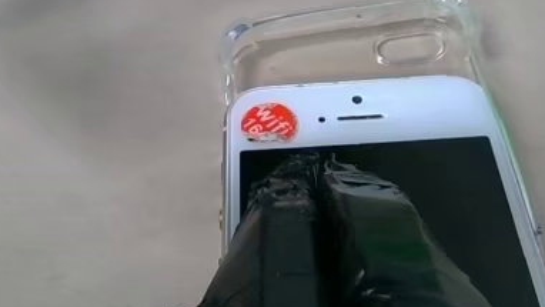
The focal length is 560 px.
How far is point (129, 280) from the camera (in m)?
0.115
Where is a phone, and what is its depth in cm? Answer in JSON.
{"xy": [424, 132], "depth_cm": 11.1}
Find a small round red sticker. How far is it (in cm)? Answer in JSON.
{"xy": [266, 122], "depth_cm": 11.9}
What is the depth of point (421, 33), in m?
0.132
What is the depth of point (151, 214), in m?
0.121
